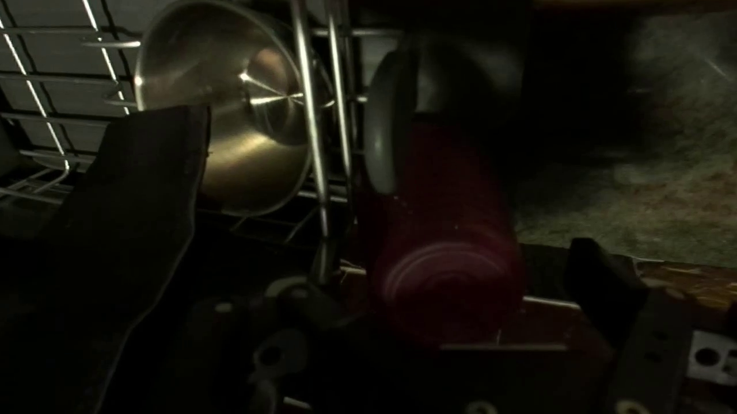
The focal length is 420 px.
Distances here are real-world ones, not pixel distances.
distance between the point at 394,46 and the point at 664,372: 0.181 m
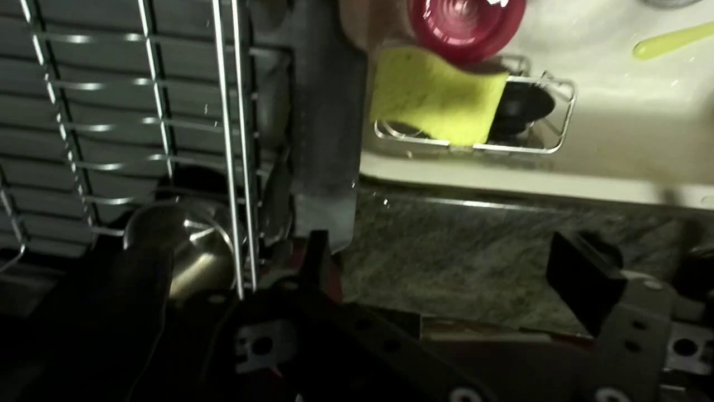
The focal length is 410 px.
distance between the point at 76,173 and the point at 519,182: 0.396 m
